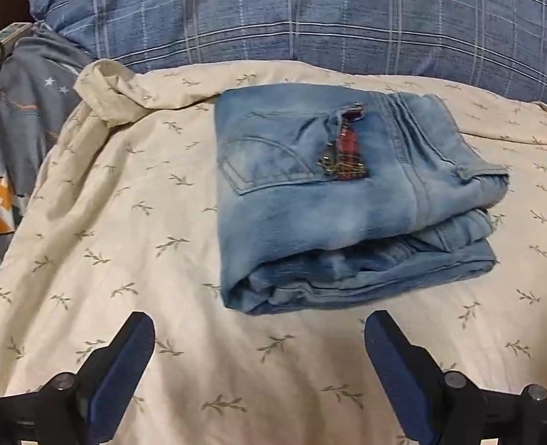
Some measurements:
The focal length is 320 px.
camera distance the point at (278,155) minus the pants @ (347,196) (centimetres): 3.3
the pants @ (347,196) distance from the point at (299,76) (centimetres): 28.6
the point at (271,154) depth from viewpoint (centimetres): 20.7
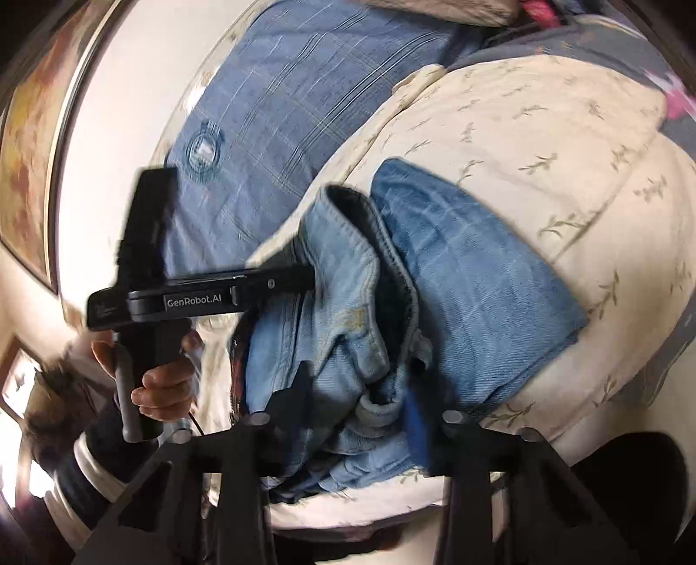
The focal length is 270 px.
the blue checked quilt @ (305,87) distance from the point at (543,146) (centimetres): 49.9
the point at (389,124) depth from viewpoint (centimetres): 30.5
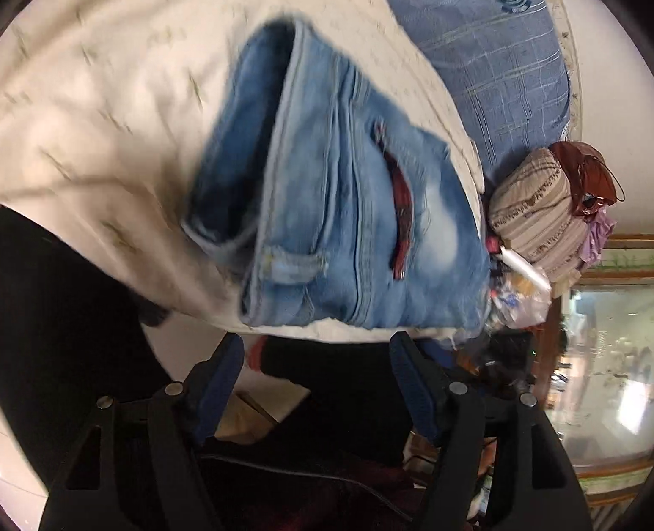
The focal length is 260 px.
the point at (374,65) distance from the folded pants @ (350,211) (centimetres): 22.5
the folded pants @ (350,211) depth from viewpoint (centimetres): 14.1
